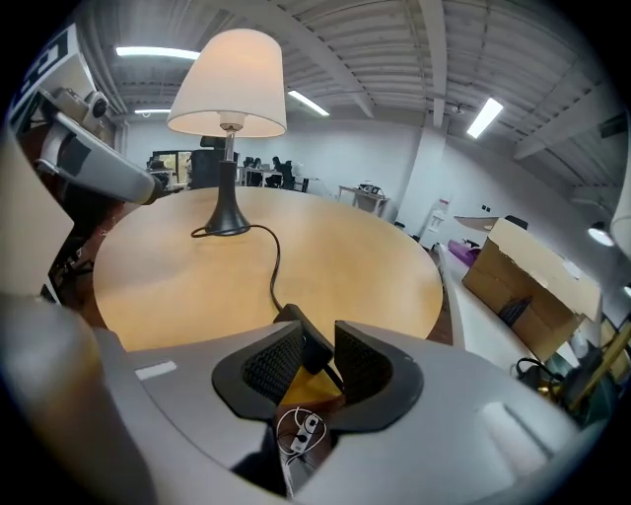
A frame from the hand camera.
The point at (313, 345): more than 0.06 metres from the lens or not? yes
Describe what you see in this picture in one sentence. Beyond my gripper, a lit lamp with a dark base stands on a round wooden table in a large white-walled room, with an open cardboard box on a white surface to the right.
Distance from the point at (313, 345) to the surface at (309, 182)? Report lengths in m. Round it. roughly 5.0 metres
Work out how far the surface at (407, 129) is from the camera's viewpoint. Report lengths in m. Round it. roughly 2.6 metres
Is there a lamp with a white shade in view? Yes, a lamp with a white shade is in view.
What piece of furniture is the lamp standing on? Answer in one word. Table
